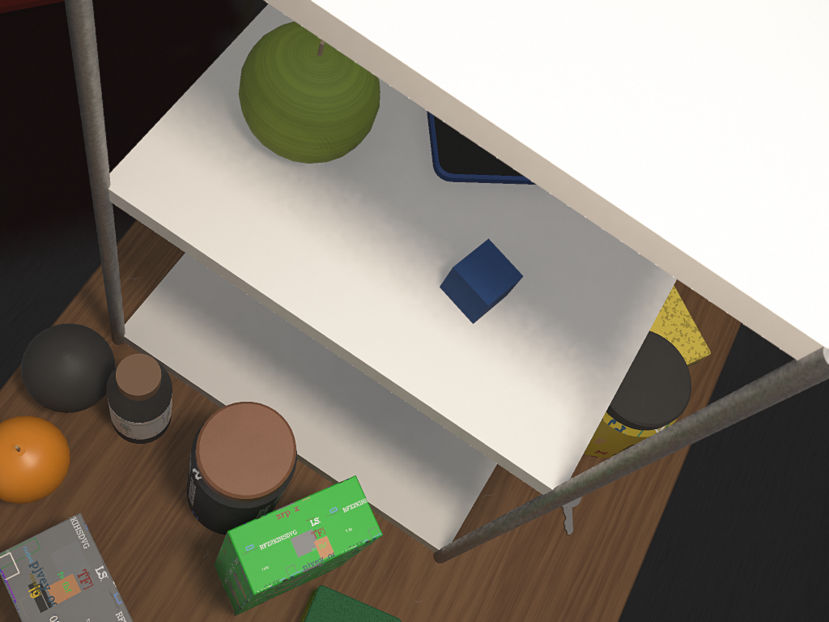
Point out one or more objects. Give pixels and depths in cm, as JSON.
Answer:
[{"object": "box", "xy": [295, 544], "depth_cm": 59.1}, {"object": "bottle", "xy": [140, 398], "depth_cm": 66.7}]

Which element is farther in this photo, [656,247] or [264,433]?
[264,433]

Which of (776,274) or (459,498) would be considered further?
(459,498)

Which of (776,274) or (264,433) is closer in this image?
(776,274)

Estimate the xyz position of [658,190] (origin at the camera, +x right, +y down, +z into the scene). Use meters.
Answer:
(0.082, -0.040, 0.327)

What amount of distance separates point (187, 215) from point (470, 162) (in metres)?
0.17

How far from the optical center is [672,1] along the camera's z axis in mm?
359

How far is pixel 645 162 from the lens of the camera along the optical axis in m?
0.33

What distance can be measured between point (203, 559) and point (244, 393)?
0.13 metres

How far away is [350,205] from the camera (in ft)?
1.89

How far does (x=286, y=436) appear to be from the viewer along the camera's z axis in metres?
0.64

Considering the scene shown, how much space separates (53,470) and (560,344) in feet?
1.22

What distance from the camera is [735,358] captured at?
1.71 m

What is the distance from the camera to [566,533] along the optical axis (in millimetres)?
808

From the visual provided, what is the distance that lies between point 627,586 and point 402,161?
42.3 cm

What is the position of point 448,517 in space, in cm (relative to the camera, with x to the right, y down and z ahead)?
(2.7, 16.4, 77.5)

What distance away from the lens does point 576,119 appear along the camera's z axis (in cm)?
32.9

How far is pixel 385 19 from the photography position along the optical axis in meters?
0.33
